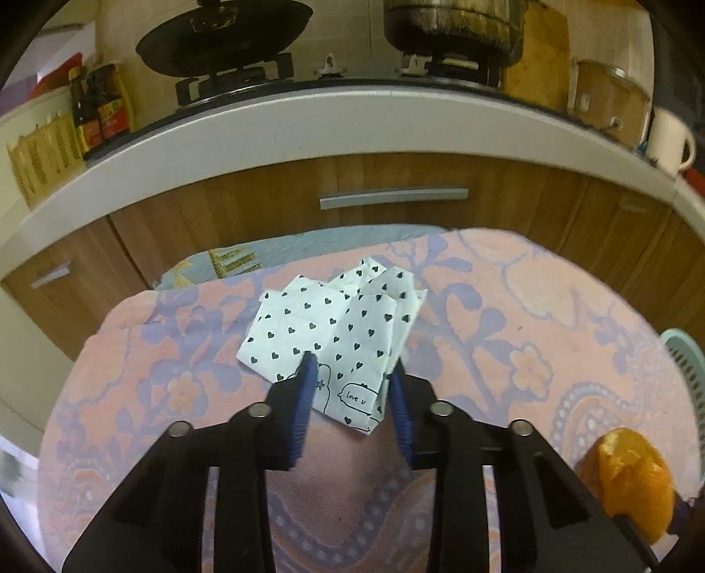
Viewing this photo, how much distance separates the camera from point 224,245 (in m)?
0.249

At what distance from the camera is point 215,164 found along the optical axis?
179 millimetres

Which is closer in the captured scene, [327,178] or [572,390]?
[572,390]

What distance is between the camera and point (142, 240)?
21.9cm

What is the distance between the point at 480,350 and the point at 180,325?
0.180 metres

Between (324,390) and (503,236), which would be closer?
(324,390)

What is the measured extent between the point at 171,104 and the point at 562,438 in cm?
93.0

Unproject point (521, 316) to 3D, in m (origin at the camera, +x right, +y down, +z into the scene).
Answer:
(0.109, 0.016, 0.149)

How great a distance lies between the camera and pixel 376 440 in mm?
109

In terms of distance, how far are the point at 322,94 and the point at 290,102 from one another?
0.078ft

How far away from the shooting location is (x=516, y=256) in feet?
0.603

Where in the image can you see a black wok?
(220, 35)

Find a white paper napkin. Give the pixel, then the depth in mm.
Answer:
(335,325), 127 mm

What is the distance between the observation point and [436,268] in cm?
17.5

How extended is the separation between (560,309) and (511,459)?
0.145m

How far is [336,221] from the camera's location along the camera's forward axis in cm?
25.1

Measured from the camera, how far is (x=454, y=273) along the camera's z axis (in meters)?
0.172

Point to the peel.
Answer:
(634, 476)

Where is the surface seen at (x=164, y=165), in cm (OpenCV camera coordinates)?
(-15.5, -10.4, 16.6)

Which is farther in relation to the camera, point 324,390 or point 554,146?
point 554,146
